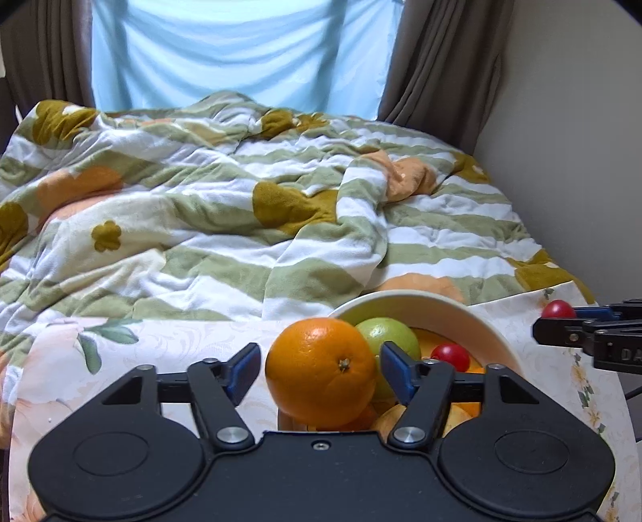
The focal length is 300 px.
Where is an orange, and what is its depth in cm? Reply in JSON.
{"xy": [319, 365], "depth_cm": 12.3}
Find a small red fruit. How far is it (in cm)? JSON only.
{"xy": [453, 354], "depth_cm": 20.3}
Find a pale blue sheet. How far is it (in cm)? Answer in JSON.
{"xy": [304, 55], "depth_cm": 98.2}
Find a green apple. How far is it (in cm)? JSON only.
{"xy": [377, 330], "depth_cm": 18.0}
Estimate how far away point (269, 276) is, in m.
0.478
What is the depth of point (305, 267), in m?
0.431
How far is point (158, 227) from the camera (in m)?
0.490
